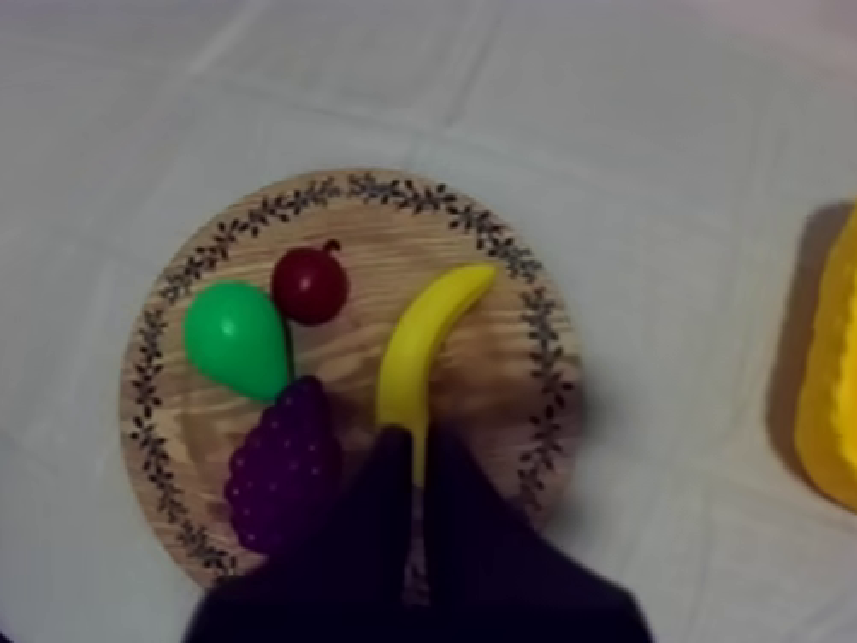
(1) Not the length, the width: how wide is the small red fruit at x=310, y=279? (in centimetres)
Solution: 5
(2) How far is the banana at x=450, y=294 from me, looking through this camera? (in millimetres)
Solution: 395
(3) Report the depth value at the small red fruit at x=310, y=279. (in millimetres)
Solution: 397
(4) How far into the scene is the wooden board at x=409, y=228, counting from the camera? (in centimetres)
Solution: 44
